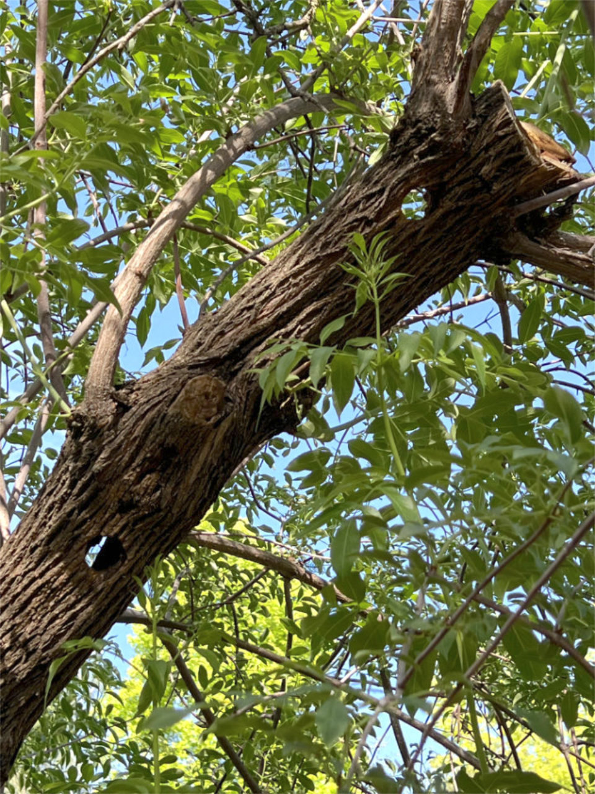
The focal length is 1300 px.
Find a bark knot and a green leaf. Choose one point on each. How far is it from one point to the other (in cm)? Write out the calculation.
Bark knot: pixel (200, 400), depth ≈ 175.7 cm
Green leaf: pixel (342, 379), depth ≈ 147.5 cm
Gap across the image ≈ 18.4 cm
Depth gap = 175.7 - 147.5 = 28.2 cm
Distance = sqrt(gap across the image^2 + depth gap^2) = sqrt(18.4^2 + 28.2^2) = 33.7 cm
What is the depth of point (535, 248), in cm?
183.3
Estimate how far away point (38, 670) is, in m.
1.697
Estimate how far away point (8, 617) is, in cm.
170.5
